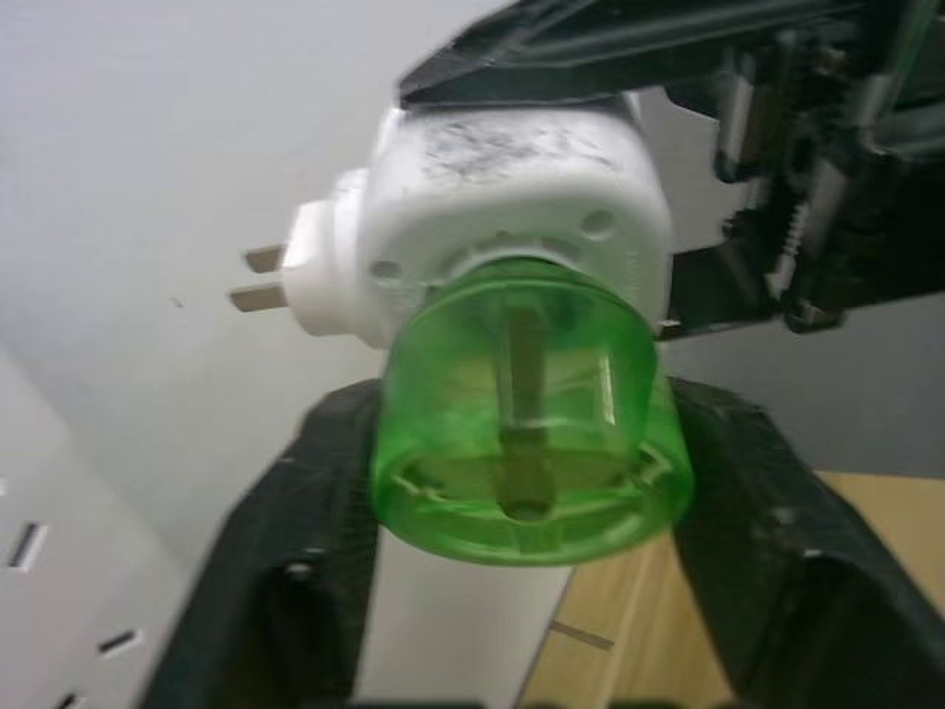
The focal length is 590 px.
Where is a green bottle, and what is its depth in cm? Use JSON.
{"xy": [533, 449], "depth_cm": 6.8}
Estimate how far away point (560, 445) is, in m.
0.067
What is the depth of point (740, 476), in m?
0.068
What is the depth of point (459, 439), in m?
0.069
